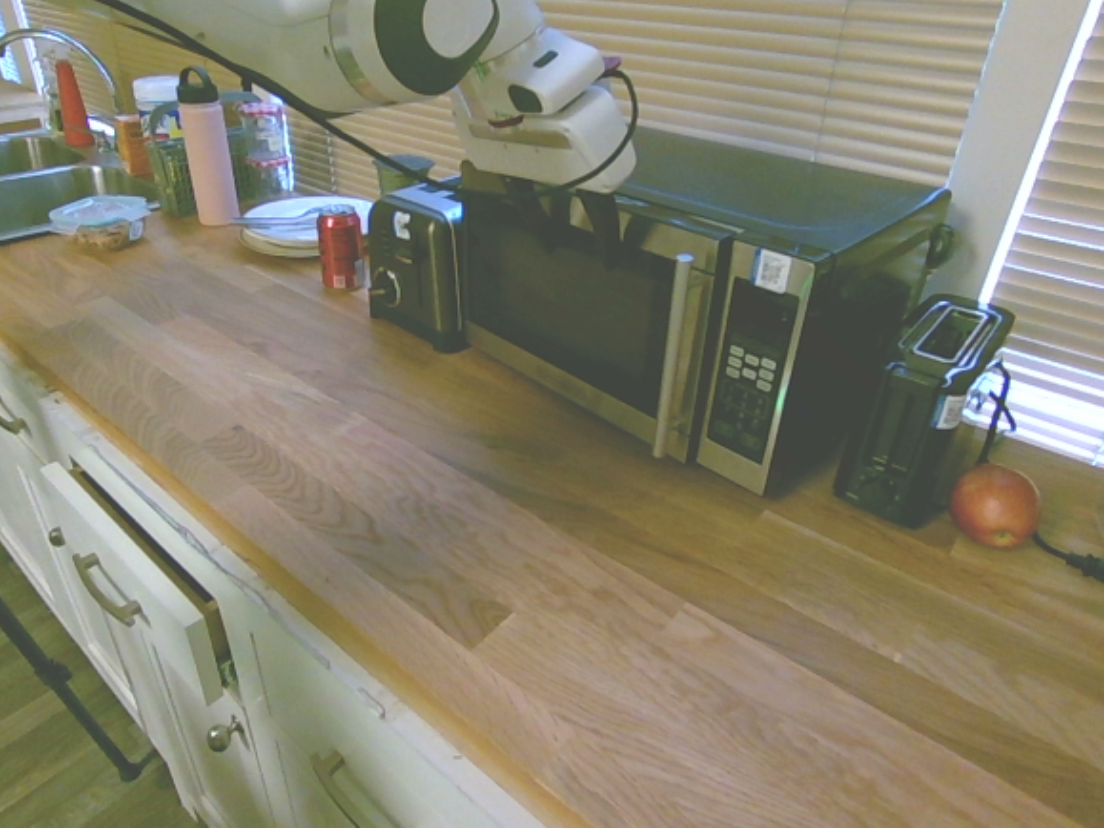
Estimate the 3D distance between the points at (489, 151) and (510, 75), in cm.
13.5
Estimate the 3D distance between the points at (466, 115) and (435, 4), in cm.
20.0
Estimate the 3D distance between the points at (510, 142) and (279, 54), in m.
0.207
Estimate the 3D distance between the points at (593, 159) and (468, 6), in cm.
14.4
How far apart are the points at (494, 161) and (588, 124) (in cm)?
15.9
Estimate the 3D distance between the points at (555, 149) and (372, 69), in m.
0.175
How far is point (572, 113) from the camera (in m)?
0.560
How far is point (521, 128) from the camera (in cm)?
63.5
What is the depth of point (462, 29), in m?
0.503
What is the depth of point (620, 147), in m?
0.579
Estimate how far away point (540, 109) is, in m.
0.562
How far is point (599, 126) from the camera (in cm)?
56.6
